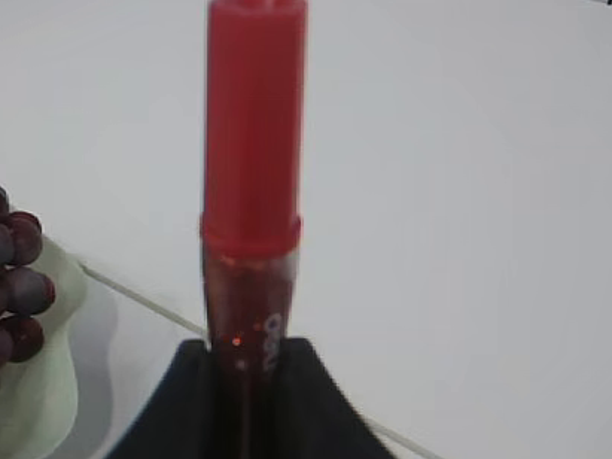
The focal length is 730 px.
Query: How far is it from pixel (297, 115) over to the red glue pen at (252, 161)?
Result: 0.8 cm.
Query: How far is it from pixel (362, 11) over to pixel (521, 125)?
Result: 21.0 cm.
Query: How far is it from pixel (374, 128) over to pixel (465, 139)?
Result: 6.4 cm.
Query: How far is it from pixel (572, 438) over to pixel (73, 60)?
Result: 43.5 cm.
Query: For this image, determine the depth of pixel (362, 11).
Result: 68.0 cm.
Query: Which is nearest the camera out of pixel (297, 115) and pixel (465, 139)?
Result: Pixel (297, 115).
Query: How far off is the red glue pen at (252, 161) from whoever took this picture?
Result: 9.1 cm.
Query: What's the camera depth reading for pixel (521, 125)?
Result: 55.0 cm.
